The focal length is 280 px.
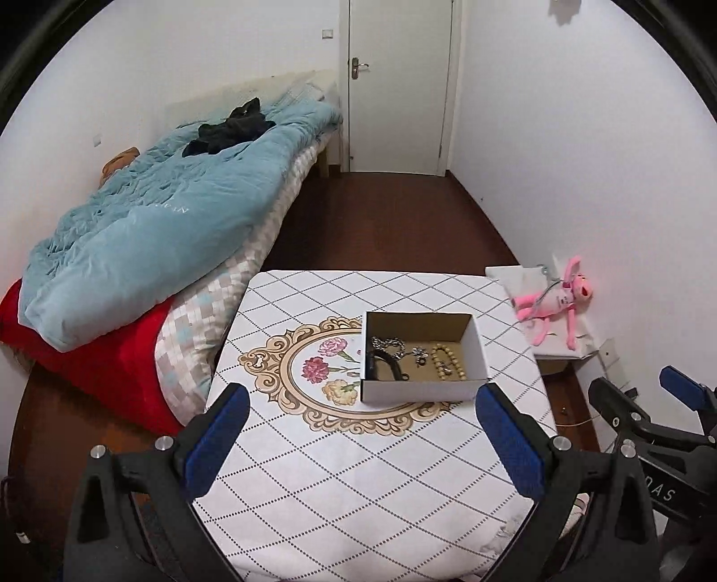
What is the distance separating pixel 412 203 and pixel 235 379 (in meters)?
1.701

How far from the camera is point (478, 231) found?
5.126ft

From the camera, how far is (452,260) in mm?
1352

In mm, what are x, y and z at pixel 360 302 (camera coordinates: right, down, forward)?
(-1, -2, 523)

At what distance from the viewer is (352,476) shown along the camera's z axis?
12.10 inches

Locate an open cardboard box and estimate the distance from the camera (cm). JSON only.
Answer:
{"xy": [421, 390], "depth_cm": 35.1}

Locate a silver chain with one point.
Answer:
(388,344)

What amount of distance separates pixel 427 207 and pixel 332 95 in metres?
1.110

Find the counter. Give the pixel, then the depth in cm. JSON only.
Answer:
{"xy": [341, 484], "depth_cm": 29.9}

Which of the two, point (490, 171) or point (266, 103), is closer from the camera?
point (490, 171)

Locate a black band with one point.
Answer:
(381, 365)

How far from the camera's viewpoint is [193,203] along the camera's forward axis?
496 millimetres

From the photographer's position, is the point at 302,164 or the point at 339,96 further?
the point at 339,96

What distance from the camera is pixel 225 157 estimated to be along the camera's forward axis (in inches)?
39.70

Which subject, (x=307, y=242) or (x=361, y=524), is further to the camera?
(x=307, y=242)

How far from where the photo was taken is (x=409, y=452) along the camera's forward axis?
13.01 inches

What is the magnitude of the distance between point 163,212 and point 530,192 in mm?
1385

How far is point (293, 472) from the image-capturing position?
1.006 ft

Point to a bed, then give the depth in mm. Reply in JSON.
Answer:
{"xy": [148, 228], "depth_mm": 410}

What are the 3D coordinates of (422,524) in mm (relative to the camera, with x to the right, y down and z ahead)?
(77, 278, 258)

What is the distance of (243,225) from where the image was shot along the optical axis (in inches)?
23.13

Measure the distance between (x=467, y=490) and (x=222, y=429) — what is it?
347 millimetres

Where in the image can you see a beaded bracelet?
(448,361)
